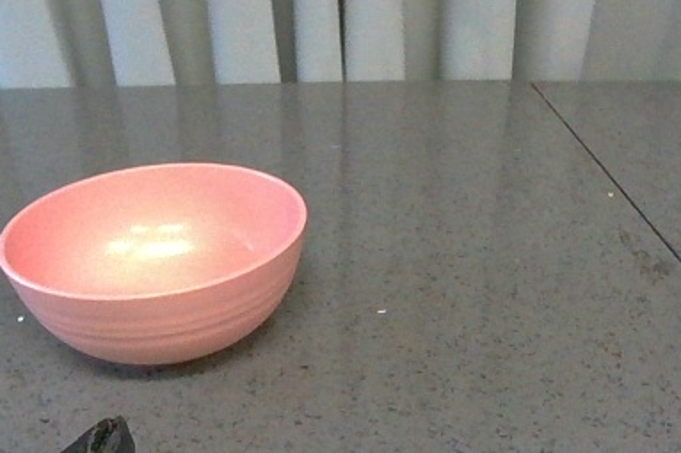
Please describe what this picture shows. A pink bowl sits on a speckled grey countertop with pale, folded curtain-like material behind it and a small dark tip at the bottom left edge.
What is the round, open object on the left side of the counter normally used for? Holding or serving food
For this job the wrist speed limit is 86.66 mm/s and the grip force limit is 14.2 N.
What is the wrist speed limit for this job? The wrist speed limit is 86.66 mm/s.
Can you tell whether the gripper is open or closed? No, too little is visible
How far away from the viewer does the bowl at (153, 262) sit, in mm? 375mm.
